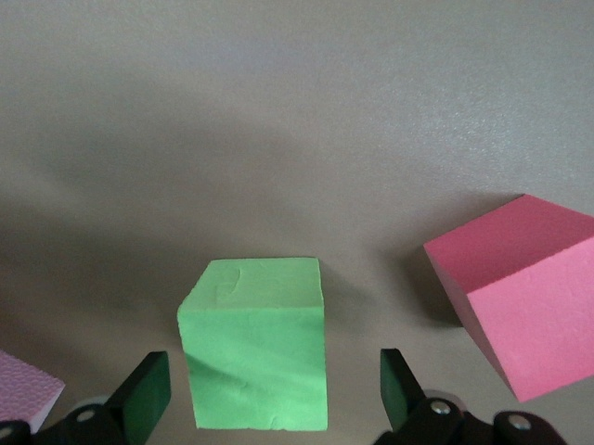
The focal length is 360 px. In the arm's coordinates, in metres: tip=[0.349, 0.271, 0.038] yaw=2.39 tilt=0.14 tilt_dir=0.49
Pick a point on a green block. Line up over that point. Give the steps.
Green block: pixel (251, 319)
Where the gripper would land: (275, 354)
Error right in the picture ≈ -0.008 m
Error up in the picture ≈ 0.027 m
Picture right, in the arm's axes = (cos(yaw), sin(yaw)) = (cos(2.39), sin(2.39)) = (-0.731, 0.683)
Picture up, in the arm's axes = (-sin(yaw), cos(yaw)) = (-0.683, -0.731)
Move = error right · picture right + error up · picture up = -0.008 · (-0.731, 0.683) + 0.027 · (-0.683, -0.731) = (-0.013, -0.025) m
Goal = tip + move = (0.349, 0.271) + (-0.013, -0.025) = (0.336, 0.246) m
Length of the move = √((-0.013)² + (-0.025)²) = 0.028 m
Lined up already (within 0.02 m)? 0.028 ≥ 0.02, so no
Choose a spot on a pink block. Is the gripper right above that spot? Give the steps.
Pink block: pixel (514, 269)
Where the gripper would land: (275, 354)
Error right in the picture ≈ 0.096 m
Error up in the picture ≈ 0.046 m
Picture right, in the arm's axes = (cos(yaw), sin(yaw)) = (cos(2.39), sin(2.39)) = (-0.731, 0.683)
Picture up, in the arm's axes = (-sin(yaw), cos(yaw)) = (-0.683, -0.731)
Move = error right · picture right + error up · picture up = 0.096 · (-0.731, 0.683) + 0.046 · (-0.683, -0.731) = (-0.102, 0.032) m
Goal = tip + move = (0.349, 0.271) + (-0.102, 0.032) = (0.247, 0.303) m
Length of the move = √((-0.102)² + 0.032²) = 0.107 m
Lined up (within 0.02 m)? 0.107 ≥ 0.02, so no
